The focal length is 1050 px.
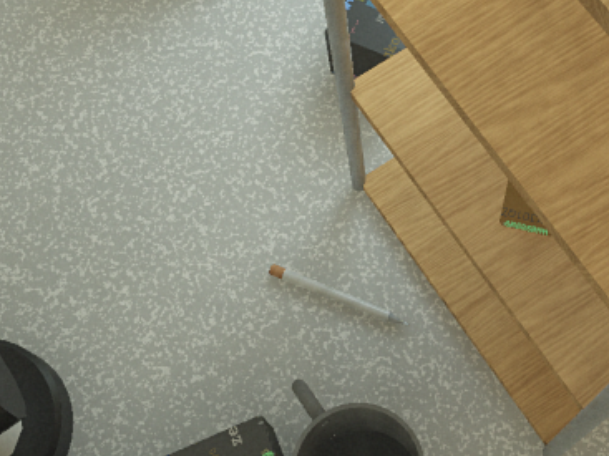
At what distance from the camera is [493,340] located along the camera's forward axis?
0.775 m

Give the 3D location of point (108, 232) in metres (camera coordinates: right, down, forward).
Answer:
(-0.153, 0.003, 0.843)

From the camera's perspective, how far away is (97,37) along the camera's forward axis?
35.42 inches

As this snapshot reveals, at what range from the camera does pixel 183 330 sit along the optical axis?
81.3 cm

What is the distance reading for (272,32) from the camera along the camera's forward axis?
0.885 metres

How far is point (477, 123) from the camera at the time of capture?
0.461 meters

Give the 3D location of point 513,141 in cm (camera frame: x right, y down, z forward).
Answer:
(9.3, -3.8, 45.7)

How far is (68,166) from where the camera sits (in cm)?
86.4

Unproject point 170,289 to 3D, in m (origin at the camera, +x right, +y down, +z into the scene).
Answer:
(-0.103, 0.047, 0.824)

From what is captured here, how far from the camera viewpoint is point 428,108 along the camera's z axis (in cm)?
65.2

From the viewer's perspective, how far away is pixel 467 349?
0.786 metres

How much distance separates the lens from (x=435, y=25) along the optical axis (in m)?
0.478
